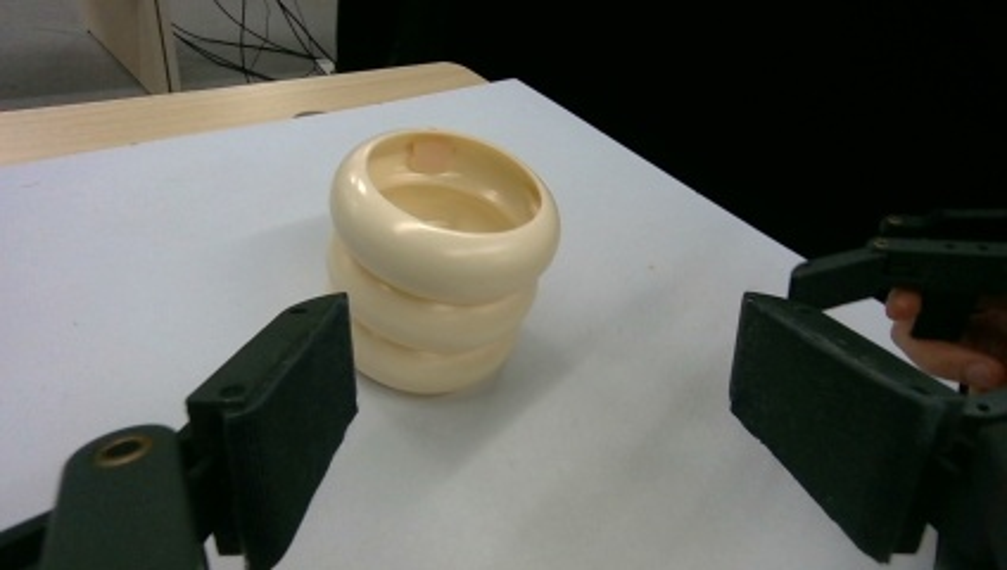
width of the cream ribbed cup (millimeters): 99
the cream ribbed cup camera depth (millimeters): 220
